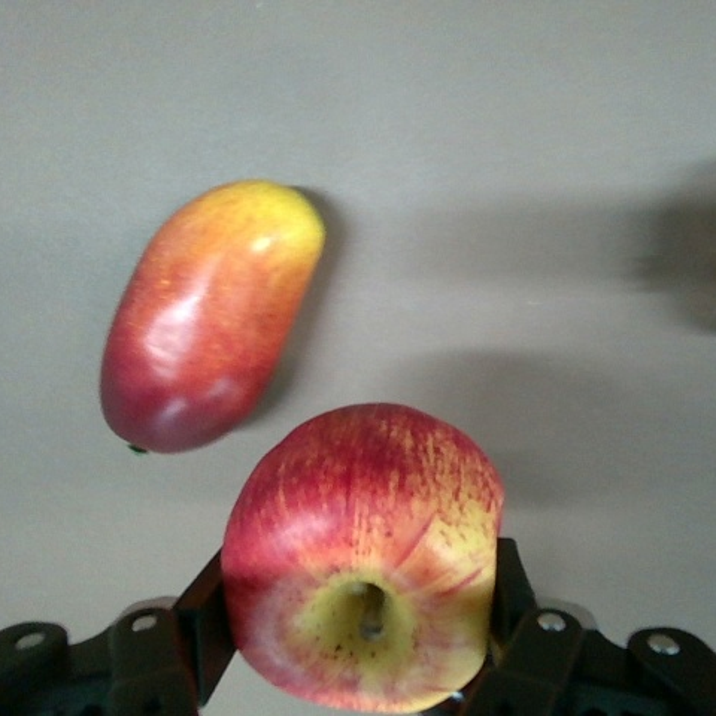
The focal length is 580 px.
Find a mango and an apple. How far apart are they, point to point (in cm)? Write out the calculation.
Mango: pixel (208, 322), depth: about 20.7 cm
Apple: pixel (363, 573), depth: about 12.5 cm
Offset across the image: about 8.6 cm
Depth offset = 20.7 - 12.5 = 8.2 cm
Total distance = sqrt(offset across the image^2 + depth offset^2) = sqrt(8.6^2 + 8.2^2) = 11.9 cm
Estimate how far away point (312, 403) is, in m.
0.27
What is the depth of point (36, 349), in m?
0.27
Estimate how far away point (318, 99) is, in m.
0.24
